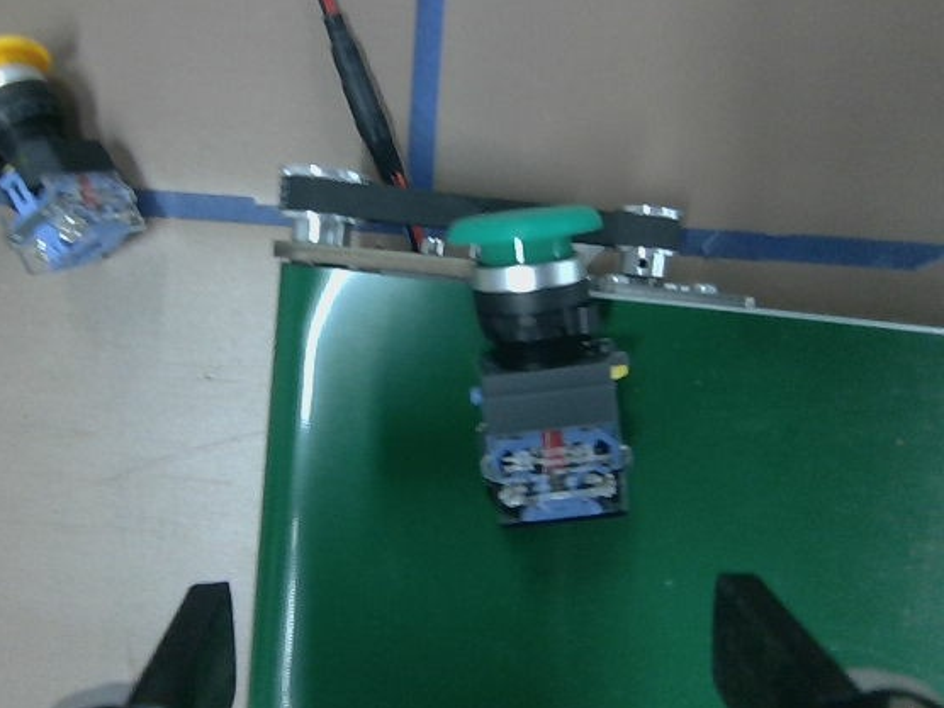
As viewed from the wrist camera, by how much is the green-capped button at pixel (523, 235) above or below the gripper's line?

Nudge it 0.072 metres up.

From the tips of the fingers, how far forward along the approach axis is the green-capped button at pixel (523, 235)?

Roughly 0.049 metres ahead of the tips.

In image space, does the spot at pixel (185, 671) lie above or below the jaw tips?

In the shot, the spot at pixel (185, 671) is below the jaw tips.

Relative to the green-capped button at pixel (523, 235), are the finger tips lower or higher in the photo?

The finger tips are lower in the photo.

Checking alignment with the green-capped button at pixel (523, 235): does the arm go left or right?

right

